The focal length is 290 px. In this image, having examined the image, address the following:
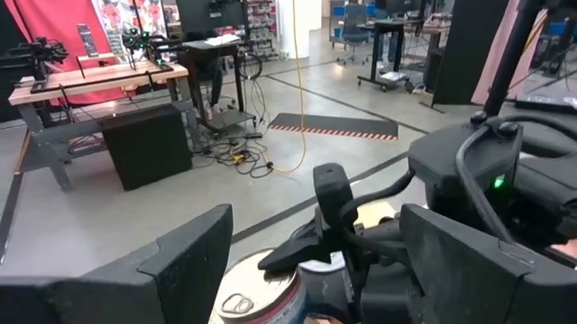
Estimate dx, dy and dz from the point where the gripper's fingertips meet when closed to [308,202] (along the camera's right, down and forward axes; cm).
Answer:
(12.7, 27.6, 215.4)

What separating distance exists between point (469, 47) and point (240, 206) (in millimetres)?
3093

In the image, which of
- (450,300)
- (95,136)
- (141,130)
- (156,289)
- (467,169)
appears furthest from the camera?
(95,136)

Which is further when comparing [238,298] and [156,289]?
[238,298]

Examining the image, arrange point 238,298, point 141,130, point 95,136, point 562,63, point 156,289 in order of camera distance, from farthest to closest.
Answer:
point 562,63 > point 95,136 > point 141,130 > point 238,298 > point 156,289

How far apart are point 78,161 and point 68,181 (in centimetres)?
51.2

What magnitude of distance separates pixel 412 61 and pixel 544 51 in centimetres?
189.0

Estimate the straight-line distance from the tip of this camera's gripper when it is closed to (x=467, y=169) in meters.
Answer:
0.127

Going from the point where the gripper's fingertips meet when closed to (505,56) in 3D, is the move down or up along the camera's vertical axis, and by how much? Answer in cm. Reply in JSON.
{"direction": "up", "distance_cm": 36.5}

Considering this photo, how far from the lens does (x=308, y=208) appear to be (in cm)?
220.9

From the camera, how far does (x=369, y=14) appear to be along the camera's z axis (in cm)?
531.4

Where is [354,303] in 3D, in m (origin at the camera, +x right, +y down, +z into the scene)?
(0.059, 0.129, 0.269)

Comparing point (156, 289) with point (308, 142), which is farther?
point (308, 142)

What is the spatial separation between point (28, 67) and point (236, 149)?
1.807 m

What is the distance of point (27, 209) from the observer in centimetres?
229.1

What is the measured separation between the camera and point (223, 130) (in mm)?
3388

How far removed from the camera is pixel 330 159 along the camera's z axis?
282.7cm

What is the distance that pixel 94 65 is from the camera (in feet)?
9.057

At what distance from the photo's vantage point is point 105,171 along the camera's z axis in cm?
274.4

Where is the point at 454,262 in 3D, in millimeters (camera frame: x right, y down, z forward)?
(43, 26, 76)

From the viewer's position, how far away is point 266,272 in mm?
281

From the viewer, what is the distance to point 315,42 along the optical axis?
648.4 centimetres

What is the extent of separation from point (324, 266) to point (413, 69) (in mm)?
5311

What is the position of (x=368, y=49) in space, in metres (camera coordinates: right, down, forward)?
(1.573, -2.363, 5.931)

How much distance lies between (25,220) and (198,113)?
5.770 feet

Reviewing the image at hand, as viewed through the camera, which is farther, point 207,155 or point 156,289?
point 207,155

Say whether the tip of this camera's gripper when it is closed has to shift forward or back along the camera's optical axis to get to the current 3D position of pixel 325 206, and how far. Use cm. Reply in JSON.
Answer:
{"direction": "forward", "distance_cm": 11.6}
